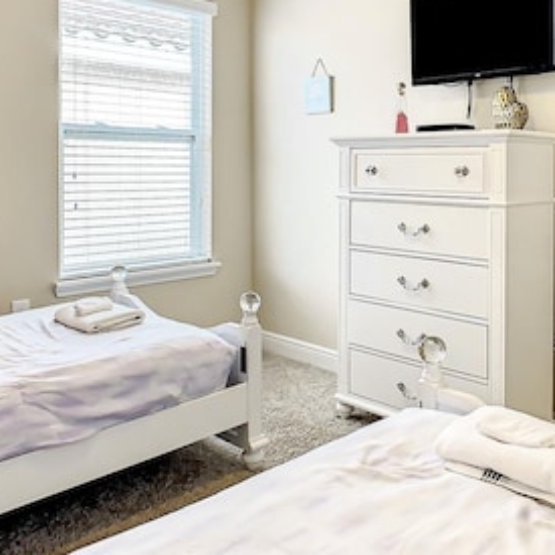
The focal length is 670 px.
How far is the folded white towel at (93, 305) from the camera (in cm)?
269.5
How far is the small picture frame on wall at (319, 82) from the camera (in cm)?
385.9
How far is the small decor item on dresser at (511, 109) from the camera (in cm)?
292.2
